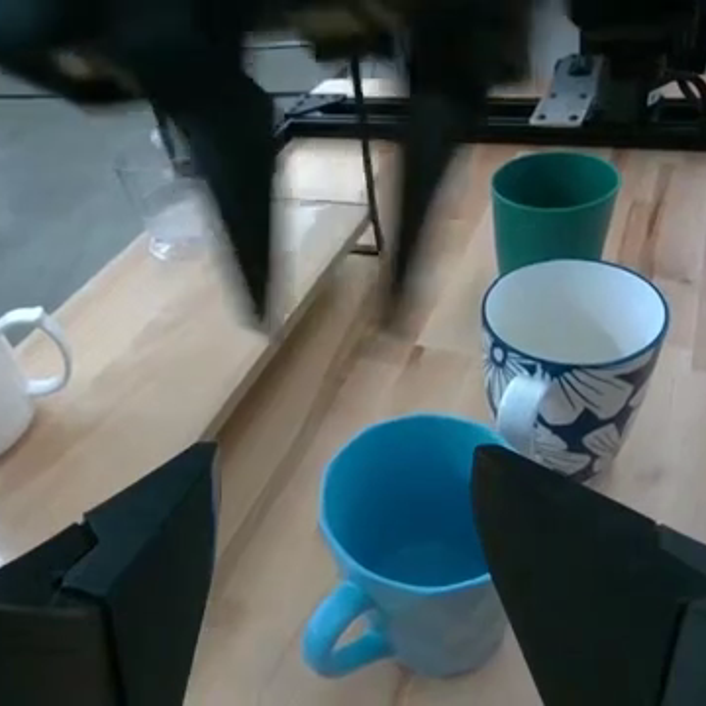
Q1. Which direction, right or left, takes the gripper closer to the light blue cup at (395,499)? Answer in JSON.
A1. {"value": "right"}

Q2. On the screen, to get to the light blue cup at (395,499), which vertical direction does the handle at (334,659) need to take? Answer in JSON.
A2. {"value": "up"}

